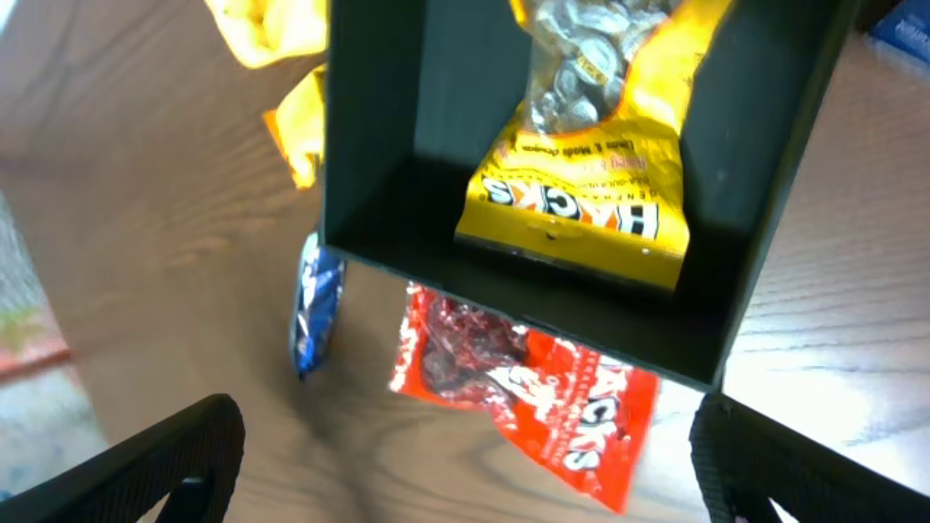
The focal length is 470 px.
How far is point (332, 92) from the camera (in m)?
0.217
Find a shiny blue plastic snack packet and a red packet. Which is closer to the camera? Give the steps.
Shiny blue plastic snack packet: at (321, 273), depth ~ 34.1 cm
Red packet: at (567, 400), depth ~ 25.2 cm
Depths: 25.2 < 34.1
Closer: red packet
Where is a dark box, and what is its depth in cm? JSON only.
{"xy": [427, 55], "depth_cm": 27.4}
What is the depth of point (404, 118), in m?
0.277
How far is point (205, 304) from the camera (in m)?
0.476
